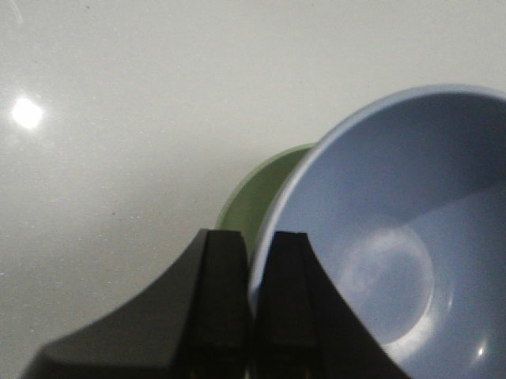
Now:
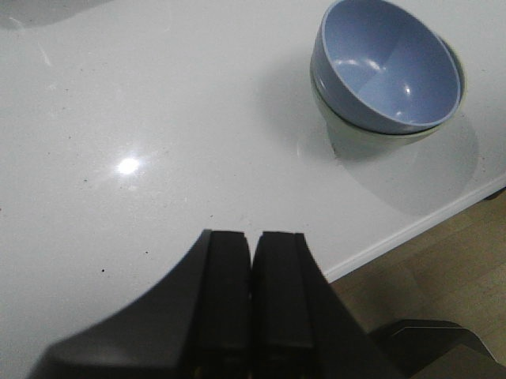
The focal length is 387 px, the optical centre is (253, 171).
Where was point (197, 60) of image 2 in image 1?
[17, 171]
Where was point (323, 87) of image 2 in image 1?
hidden
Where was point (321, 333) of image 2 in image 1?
on the gripper
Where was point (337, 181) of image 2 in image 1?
out of view
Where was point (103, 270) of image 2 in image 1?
out of view
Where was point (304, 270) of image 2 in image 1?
on the gripper
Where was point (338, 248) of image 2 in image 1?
out of view
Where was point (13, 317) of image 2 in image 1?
out of view
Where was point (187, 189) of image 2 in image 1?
out of view
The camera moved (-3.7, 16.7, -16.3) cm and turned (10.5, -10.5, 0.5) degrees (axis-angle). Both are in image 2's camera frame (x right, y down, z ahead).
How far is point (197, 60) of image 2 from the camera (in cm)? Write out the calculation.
In image 1: (17, 171)
Lens distortion: small
Corrected for the turn = (17, 171) rotated by (-10.5, 10.5, -0.5) degrees = (103, 241)
Shift in y = 241 - 60 = 181 px
Pixels from centre = 241 - 171 = 70 px
Depth = (focal length * move down - pixels from centre * move ahead) / shift = (387 * 16.7 - 70 * (-16.3)) / 181 = (6462.9 - (-1141)) / 181 = 7603.9 / 181 = 42.0 cm
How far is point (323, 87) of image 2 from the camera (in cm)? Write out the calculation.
In image 1: hidden, so can't triangulate
Estimated depth ≈ 30.9 cm
